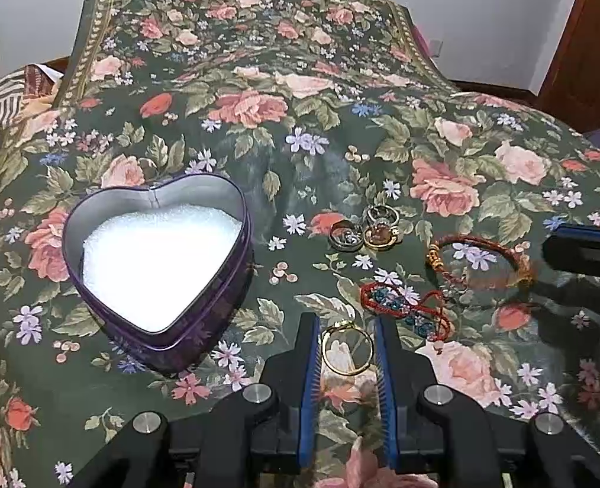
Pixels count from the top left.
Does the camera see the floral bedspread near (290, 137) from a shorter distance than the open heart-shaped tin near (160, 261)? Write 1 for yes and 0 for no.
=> 0
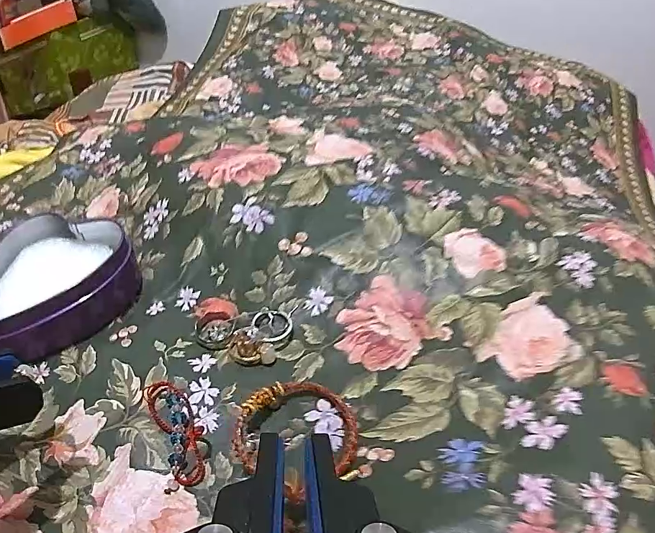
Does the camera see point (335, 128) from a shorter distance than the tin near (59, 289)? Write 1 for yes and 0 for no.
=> 0
